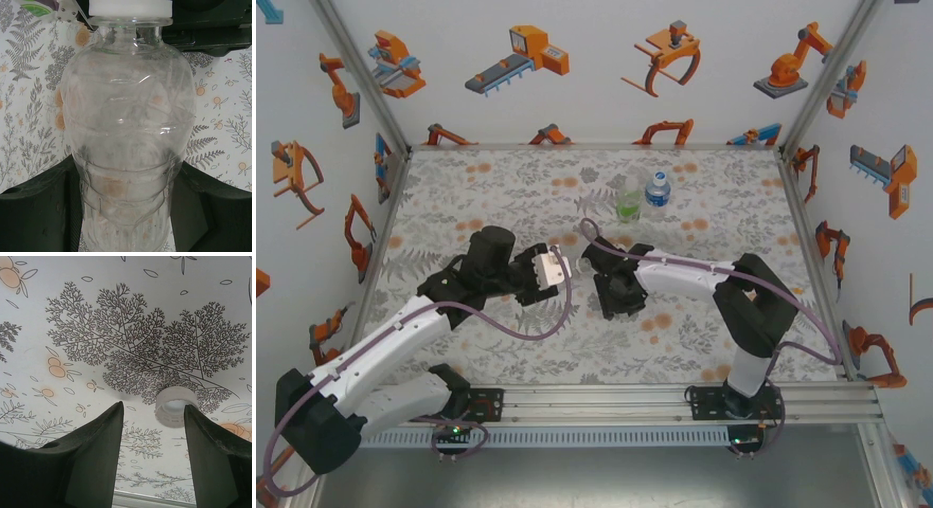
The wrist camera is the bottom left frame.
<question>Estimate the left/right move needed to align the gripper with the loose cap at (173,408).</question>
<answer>Roughly 0.015 m right.</answer>
